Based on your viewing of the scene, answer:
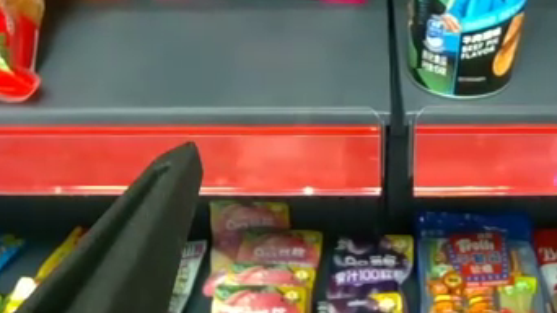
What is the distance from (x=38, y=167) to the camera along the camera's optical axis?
0.331 m

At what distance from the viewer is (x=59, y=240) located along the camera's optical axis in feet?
2.705

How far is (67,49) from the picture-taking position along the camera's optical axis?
1.287 ft

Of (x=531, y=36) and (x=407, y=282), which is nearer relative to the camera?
(x=531, y=36)

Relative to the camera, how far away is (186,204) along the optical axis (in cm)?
11.5

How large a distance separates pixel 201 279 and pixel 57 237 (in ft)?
0.794

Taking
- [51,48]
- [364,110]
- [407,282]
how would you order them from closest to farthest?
[364,110] < [51,48] < [407,282]

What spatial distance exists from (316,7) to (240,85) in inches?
4.82

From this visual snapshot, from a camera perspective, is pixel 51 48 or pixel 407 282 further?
pixel 407 282

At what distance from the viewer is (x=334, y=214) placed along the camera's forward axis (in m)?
0.750

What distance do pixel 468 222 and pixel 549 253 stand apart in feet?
0.386

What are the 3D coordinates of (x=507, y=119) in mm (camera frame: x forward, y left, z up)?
(272, -124, 20)

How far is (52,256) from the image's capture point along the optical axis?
0.796 metres

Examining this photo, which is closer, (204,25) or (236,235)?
(204,25)

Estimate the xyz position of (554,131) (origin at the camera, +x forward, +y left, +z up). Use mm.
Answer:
(266, -149, 14)

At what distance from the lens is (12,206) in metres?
0.825

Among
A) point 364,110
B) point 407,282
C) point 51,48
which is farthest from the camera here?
point 407,282

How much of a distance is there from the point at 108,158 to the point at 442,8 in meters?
0.202

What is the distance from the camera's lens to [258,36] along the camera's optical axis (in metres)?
0.379

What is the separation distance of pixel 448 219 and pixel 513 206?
9.7 cm

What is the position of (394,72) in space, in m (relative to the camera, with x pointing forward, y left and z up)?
(0.337, -0.076, 0.054)

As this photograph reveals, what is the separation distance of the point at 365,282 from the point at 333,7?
1.280ft

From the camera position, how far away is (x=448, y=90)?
0.963ft
